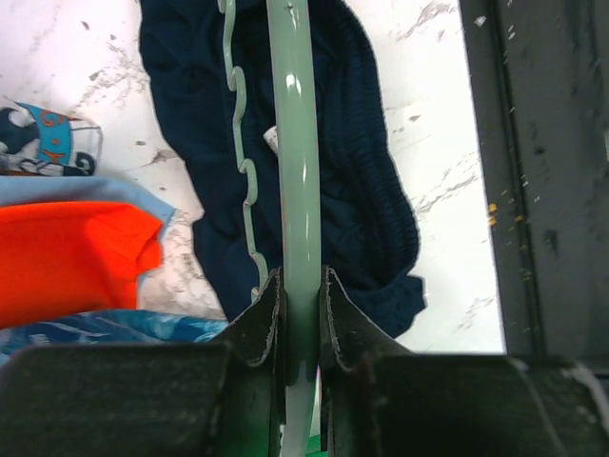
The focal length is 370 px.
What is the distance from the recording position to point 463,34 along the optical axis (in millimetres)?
308

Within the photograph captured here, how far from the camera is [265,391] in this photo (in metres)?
0.067

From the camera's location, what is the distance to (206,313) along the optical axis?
1.318ft

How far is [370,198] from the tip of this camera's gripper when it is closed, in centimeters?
16.5

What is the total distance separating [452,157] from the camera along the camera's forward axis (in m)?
0.316

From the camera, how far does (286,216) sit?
0.109m

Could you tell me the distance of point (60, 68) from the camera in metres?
0.431

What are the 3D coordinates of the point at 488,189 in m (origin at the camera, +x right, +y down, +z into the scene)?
(0.151, -0.034, 0.313)

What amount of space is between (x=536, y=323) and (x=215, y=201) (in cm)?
29.8

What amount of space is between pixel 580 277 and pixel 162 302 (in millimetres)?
404

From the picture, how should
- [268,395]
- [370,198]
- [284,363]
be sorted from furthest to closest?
[370,198] > [284,363] > [268,395]

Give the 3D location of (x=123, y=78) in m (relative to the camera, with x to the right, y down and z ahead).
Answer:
(-0.205, -0.167, 0.406)

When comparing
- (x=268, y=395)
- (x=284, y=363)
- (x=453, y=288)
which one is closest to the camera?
(x=268, y=395)

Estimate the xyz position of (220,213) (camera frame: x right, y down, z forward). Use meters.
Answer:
(-0.083, -0.015, 0.346)

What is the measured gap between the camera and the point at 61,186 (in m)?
0.349

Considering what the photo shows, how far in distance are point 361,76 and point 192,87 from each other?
166 mm

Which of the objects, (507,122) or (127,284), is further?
(127,284)

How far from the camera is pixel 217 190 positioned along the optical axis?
33.9 cm

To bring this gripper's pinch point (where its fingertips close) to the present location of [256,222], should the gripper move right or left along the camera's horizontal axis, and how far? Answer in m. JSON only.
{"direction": "left", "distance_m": 0.045}

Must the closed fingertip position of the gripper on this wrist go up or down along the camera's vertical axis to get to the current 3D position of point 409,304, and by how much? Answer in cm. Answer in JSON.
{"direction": "down", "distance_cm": 4.4}

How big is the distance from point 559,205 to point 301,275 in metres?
0.273

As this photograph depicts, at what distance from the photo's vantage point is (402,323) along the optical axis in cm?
30.9

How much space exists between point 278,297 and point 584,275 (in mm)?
291

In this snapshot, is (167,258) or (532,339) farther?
(167,258)

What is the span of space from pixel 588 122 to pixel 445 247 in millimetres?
142

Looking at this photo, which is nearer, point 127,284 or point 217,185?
point 217,185

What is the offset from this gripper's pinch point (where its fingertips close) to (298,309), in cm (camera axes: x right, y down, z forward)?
(-0.2, 0.6, -3.6)
